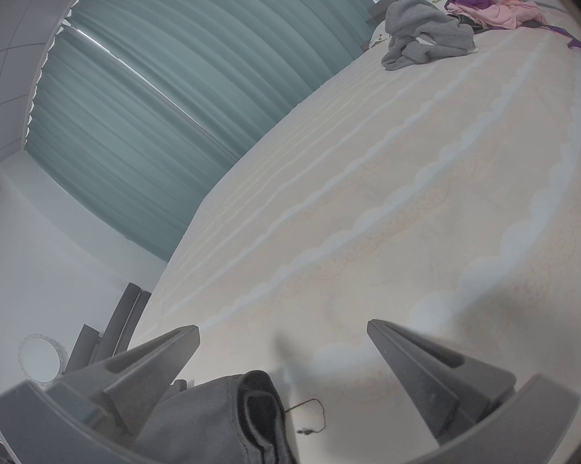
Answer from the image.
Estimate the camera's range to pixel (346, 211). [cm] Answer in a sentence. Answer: From where the picture was taken, pixel (346, 211) is about 14.9 cm away.
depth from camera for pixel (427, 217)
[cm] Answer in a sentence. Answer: The distance from the camera to pixel (427, 217) comes out to 9.6 cm.
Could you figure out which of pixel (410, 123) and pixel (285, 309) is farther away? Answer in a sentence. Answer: In this photo, of pixel (410, 123) and pixel (285, 309), the more distant one is pixel (410, 123).
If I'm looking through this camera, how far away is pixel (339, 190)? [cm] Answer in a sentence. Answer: In this image, the depth of pixel (339, 190) is roughly 17.3 cm.
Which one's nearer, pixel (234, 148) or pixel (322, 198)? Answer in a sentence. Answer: In this photo, of pixel (234, 148) and pixel (322, 198), the one closer to the camera is pixel (322, 198).
